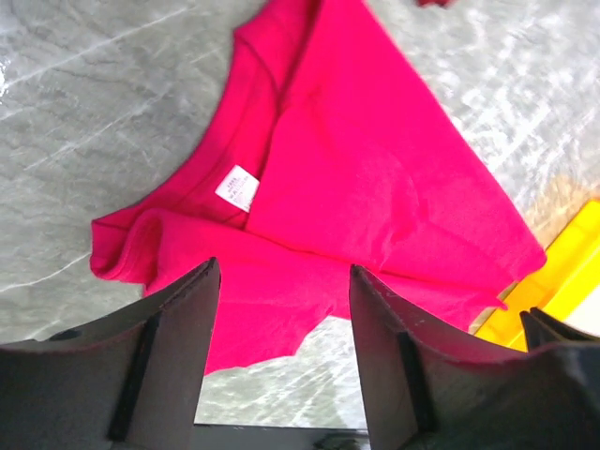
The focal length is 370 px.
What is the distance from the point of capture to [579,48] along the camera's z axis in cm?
36.5

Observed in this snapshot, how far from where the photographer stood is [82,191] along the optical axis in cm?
21.2

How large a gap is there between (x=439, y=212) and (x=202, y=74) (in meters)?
0.297

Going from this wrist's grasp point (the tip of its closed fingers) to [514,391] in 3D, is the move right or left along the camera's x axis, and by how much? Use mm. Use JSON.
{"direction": "right", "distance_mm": 30}

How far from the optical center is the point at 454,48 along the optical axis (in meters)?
0.285

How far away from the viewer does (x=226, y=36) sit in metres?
0.201

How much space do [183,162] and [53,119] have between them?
7.1cm

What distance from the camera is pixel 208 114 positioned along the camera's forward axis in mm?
222

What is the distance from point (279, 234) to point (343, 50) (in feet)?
0.468

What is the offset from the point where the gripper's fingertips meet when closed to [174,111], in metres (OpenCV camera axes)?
(-0.066, -0.085, 0.061)

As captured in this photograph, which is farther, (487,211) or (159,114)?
(487,211)

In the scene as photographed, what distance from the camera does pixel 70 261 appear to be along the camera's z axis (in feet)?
0.766

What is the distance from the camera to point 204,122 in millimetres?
223

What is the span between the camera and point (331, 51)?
8.79 inches

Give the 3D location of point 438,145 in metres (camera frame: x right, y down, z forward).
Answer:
(0.129, -0.075, 0.337)

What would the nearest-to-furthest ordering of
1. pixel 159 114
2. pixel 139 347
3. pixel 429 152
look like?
pixel 139 347 → pixel 159 114 → pixel 429 152

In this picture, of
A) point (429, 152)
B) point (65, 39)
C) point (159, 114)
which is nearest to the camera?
point (65, 39)

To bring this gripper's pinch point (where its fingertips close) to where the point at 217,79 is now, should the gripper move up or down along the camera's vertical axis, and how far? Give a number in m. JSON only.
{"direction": "up", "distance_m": 0.104}

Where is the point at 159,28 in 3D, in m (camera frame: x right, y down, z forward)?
(-0.070, -0.101, 0.184)

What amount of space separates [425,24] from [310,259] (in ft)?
0.665

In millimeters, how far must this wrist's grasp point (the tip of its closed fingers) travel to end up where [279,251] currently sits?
154

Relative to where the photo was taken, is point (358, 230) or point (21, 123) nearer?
point (21, 123)

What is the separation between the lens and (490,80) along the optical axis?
1.074 ft

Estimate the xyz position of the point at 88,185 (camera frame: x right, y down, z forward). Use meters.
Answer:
(-0.122, -0.025, 0.211)

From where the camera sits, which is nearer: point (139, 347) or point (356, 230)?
point (139, 347)

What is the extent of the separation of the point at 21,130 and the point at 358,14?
7.74 inches

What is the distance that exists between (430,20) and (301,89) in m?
0.115
